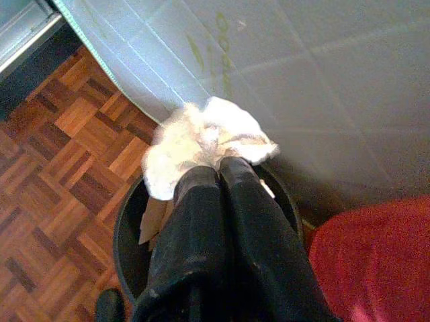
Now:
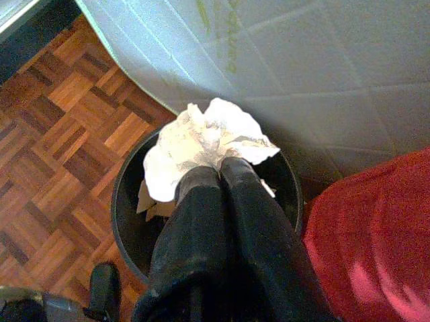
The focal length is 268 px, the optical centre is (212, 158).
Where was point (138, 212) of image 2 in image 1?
[140, 243]
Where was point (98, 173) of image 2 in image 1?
[103, 198]
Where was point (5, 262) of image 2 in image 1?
[13, 290]
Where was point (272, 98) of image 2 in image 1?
[269, 130]
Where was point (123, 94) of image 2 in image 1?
[127, 119]
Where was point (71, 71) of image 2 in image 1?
[76, 97]
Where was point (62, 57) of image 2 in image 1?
[68, 83]
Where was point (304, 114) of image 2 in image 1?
[301, 147]
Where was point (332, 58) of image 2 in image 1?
[323, 100]
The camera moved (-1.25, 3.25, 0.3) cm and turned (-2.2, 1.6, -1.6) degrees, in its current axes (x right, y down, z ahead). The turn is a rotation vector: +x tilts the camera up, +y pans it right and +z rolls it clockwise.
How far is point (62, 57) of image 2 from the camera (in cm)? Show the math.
Same point in image 1: (68, 83)
Lens distortion: small
With the camera's turn undone = (68, 83) rotated by (2.2, -1.6, 1.6) degrees = (59, 66)
Disparity in y = 66 - 57 = 9 px, too small to triangulate
Estimated depth ~ 86.7 cm
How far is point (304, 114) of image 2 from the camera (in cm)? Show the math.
Same point in image 1: (301, 147)
Lens distortion: small
With the camera's turn undone = (301, 147) rotated by (2.2, -1.6, 1.6) degrees = (293, 139)
Disparity in y = 139 - 114 = 25 px
Pixels from centre = 139 - 158 = -19 px
Depth = (focal length * move down - pixels from centre * move ahead) / disparity = (268 * 3.25 - (-19) * 0.3) / 25 = (871 - (-5.7)) / 25 = 876.7 / 25 = 35.1 cm
